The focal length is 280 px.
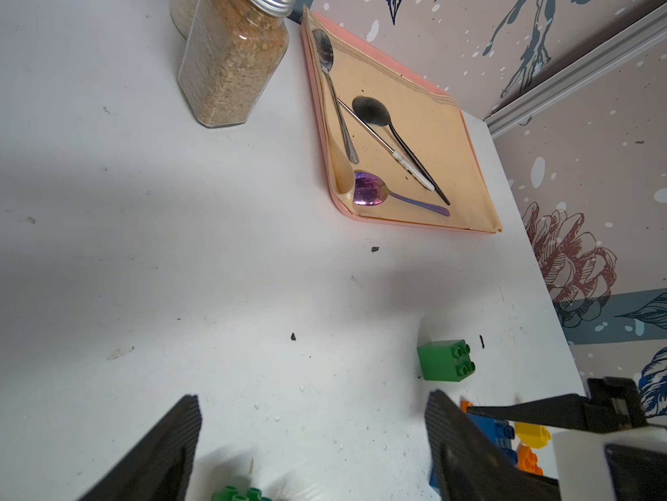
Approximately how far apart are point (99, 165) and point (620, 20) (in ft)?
2.940

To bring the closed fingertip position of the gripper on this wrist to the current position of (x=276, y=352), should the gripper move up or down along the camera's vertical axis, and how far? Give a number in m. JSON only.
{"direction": "down", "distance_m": 0.024}

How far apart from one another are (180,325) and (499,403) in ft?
1.329

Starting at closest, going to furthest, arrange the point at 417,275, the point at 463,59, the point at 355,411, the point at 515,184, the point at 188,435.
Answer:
1. the point at 188,435
2. the point at 355,411
3. the point at 417,275
4. the point at 463,59
5. the point at 515,184

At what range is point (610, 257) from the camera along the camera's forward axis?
617mm

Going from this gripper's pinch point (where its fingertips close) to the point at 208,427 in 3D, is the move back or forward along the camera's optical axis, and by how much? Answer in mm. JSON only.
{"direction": "forward", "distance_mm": 76}

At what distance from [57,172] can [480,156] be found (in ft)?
2.189

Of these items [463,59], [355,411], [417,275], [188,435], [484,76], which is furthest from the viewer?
[484,76]

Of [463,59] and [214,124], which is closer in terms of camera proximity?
[214,124]

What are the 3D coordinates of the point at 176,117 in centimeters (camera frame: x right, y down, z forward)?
(-12.6, -10.0, 21.3)

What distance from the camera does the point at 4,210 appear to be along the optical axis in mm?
136

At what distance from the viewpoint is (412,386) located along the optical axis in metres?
0.296

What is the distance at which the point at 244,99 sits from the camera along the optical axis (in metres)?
0.215

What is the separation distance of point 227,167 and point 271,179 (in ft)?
0.134

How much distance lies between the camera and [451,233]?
441 millimetres

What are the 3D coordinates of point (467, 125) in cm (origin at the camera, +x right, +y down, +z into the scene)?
(28.0, -24.7, 61.7)

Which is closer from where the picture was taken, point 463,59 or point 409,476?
point 409,476

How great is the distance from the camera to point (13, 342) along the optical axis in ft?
0.417

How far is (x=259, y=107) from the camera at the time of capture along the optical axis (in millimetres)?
270

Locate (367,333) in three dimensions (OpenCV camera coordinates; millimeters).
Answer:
(31, 75, 278)

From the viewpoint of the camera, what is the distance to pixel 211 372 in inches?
7.13

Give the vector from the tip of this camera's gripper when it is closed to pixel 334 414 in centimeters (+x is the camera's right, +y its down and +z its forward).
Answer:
(0.8, 7.5, 13.5)

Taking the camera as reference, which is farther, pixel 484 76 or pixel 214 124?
pixel 484 76

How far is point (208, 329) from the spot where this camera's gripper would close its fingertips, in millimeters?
120

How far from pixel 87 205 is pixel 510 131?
2.827 ft

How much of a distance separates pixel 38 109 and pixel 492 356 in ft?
1.719

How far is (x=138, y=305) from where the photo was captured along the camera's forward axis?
165 millimetres
